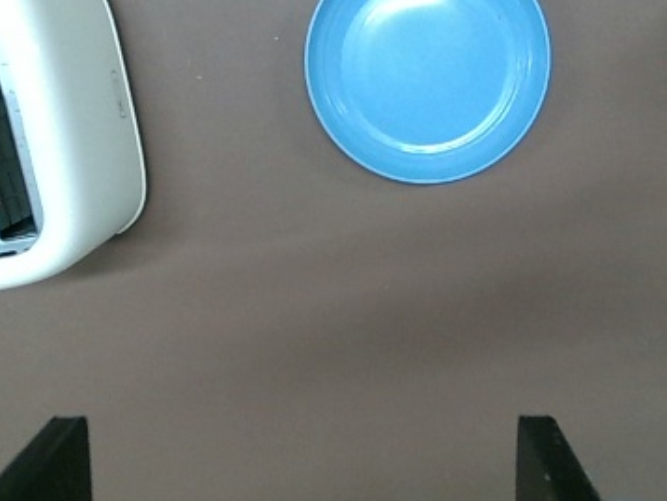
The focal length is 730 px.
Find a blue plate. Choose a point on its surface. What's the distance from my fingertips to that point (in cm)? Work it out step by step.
Where the fingertips would meet: at (306, 431), depth ≈ 16.4 cm
Blue plate: at (426, 51), depth ≈ 60.2 cm
Forward = object depth - fingertip depth = 60.2 - 16.4 = 43.8 cm
Right of the fingertips ≈ 7.3 cm
Down from the fingertips ≈ -15.0 cm
Distance = √(forward² + right² + down²) = √(43.8² + 7.3² + (-15.0)²) = 46.9 cm
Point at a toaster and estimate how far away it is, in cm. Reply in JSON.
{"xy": [12, 32], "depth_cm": 44.5}
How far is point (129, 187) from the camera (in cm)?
56.6
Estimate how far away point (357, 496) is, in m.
0.668
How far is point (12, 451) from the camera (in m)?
0.660
